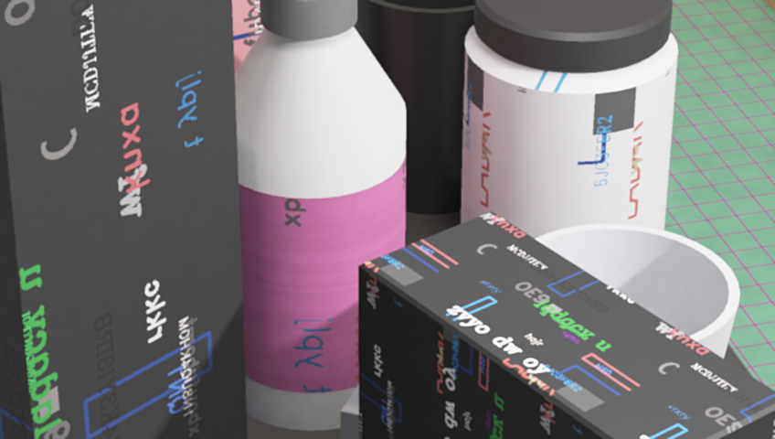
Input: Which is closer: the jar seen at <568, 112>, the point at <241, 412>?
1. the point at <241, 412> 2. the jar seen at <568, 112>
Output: 1
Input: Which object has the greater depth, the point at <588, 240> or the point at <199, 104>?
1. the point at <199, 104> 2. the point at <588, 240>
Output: 2
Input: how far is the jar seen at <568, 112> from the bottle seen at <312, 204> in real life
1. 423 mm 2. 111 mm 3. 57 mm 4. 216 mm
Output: 2
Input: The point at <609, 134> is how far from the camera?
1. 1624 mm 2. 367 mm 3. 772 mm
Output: 3
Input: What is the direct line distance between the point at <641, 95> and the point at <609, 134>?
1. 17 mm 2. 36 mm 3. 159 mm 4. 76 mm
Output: 1
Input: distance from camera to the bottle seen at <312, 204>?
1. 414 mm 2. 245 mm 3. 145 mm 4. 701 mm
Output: 4
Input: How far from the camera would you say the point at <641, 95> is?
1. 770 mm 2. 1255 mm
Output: 1
